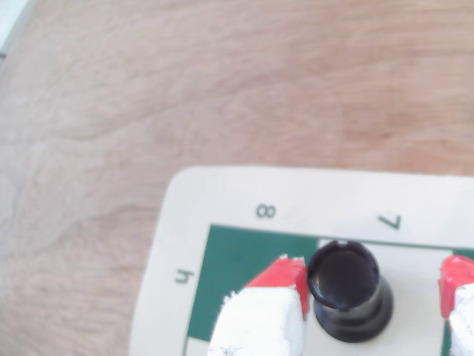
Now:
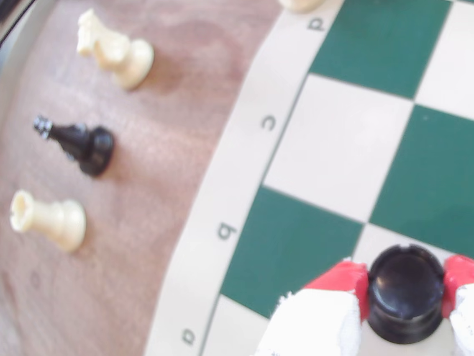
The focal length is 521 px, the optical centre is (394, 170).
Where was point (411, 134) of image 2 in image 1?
out of view
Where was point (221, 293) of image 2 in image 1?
moved
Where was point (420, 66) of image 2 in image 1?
out of view
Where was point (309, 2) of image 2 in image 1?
out of view
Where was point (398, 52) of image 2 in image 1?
out of view
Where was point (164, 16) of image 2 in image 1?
out of view
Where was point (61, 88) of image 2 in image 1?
out of view
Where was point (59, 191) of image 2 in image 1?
out of view
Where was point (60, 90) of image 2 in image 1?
out of view
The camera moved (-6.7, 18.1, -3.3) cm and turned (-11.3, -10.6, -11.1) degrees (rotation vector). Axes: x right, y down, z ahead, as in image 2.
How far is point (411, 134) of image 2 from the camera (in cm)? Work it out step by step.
In image 1: out of view, so can't triangulate
Depth by eye: about 14.6 cm
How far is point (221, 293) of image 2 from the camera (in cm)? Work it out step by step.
In image 1: it moved, so can't triangulate
Depth by eye: about 14.6 cm
